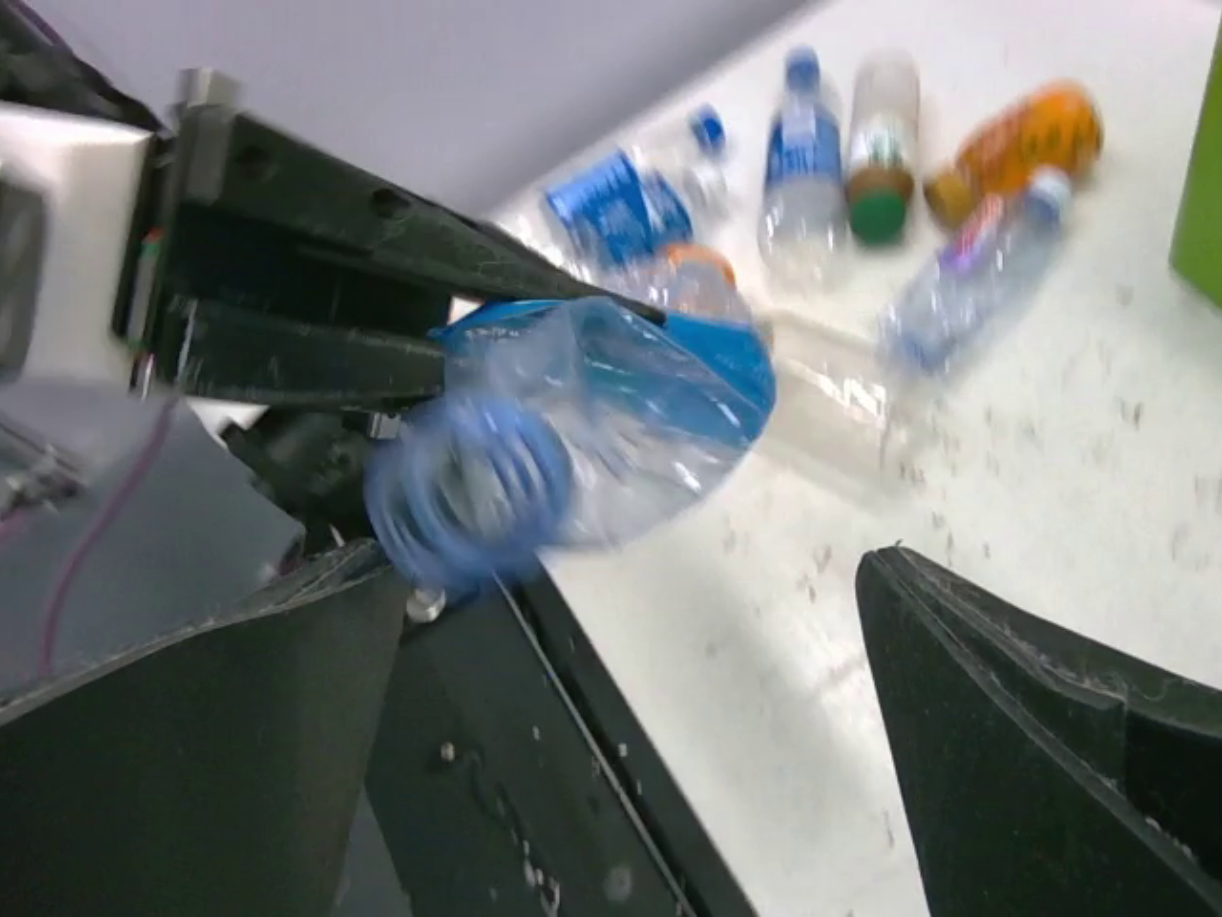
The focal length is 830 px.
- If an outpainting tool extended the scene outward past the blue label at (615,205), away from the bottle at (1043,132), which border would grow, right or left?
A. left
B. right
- A. left
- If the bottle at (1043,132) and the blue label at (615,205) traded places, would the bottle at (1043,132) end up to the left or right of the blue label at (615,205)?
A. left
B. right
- A. left
